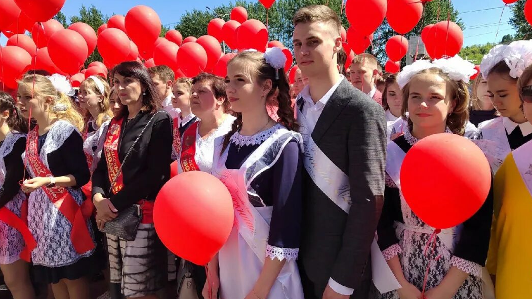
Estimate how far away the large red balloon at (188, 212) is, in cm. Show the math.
Edge pixels: (194, 170), (194, 264)
Real size ≈ 34.6 cm
Size in the image = 264 − 170 = 94 px
Focal length ≈ 360 px
Distance = focal length × real size / size in the image = 360 × 34.6 / 94 = 132.5 cm
